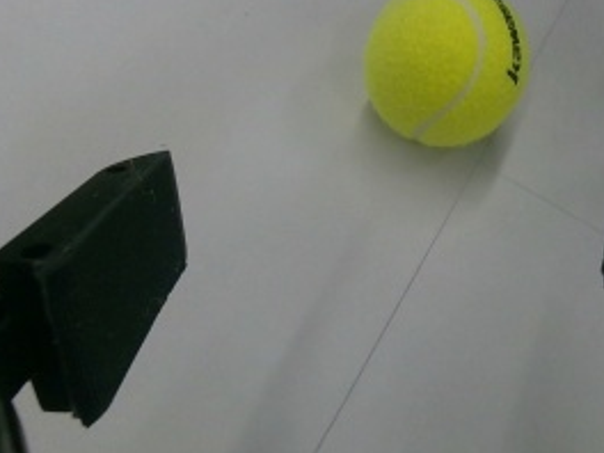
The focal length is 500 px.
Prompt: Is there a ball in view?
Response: yes

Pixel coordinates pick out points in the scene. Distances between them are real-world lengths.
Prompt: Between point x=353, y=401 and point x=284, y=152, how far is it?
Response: Taking depth into account, point x=284, y=152 and point x=353, y=401 are 10.7 cm apart.

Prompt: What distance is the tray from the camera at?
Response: I can't find the tray in this picture.

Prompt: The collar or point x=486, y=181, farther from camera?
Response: I can't tell, because I don't see any collar.

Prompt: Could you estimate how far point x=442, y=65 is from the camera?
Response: The scene depth at point x=442, y=65 is 17.2 cm.

